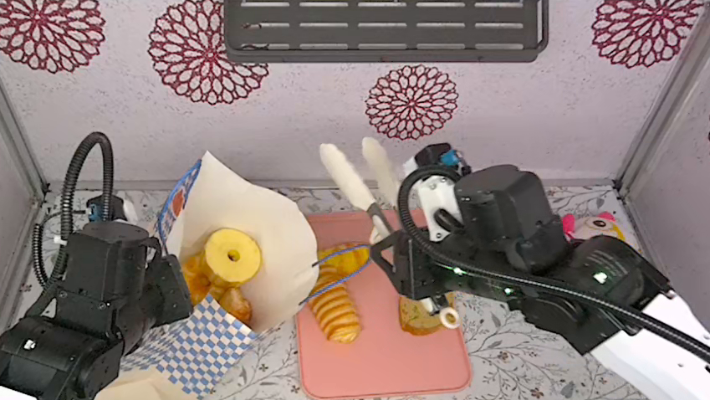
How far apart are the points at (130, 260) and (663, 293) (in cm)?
42.6
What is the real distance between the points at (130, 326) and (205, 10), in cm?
62.9
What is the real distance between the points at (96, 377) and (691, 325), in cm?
45.2
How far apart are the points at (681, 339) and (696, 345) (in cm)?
1.9
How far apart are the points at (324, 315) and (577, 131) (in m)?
0.622
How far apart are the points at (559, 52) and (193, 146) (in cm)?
68.7
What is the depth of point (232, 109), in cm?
115.4
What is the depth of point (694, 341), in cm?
43.4
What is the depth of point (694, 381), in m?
0.433
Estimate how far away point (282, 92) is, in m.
1.127
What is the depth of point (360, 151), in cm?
75.1
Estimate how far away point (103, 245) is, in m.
0.511
